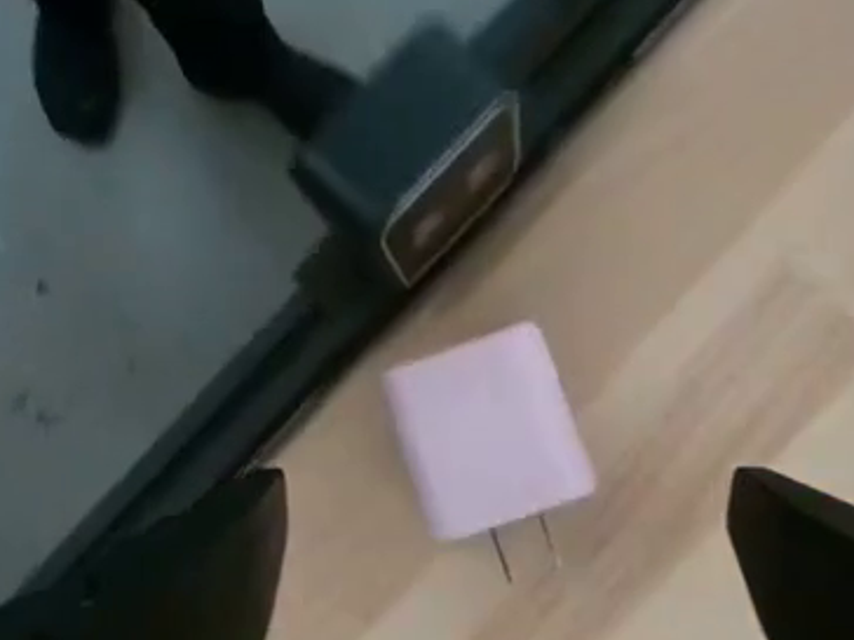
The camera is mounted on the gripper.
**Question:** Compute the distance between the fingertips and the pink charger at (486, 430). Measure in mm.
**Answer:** About 69 mm.

